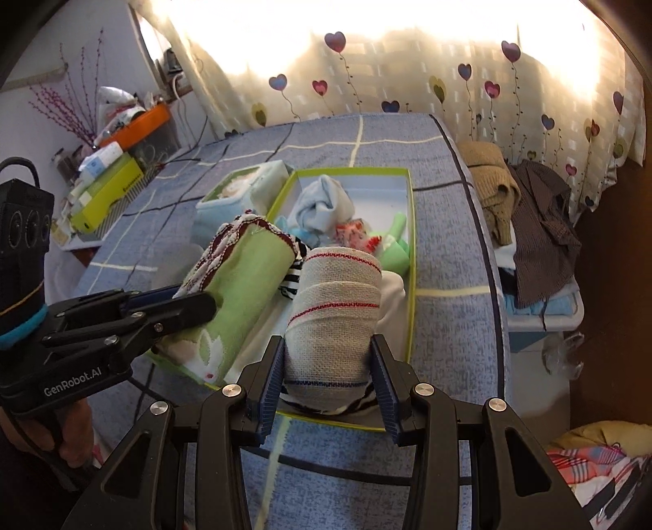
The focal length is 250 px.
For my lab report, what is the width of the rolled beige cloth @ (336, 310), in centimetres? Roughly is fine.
4 cm
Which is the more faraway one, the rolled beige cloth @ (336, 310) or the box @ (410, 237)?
The box
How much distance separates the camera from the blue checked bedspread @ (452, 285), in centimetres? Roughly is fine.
21 cm
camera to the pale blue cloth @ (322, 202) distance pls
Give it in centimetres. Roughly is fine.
24 cm
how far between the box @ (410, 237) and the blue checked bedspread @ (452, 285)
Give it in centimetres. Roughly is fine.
6 cm
